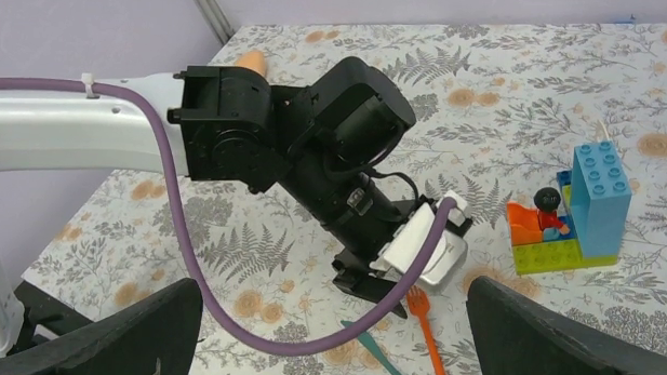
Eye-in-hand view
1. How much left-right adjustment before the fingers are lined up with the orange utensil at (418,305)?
Right 9.2 cm.
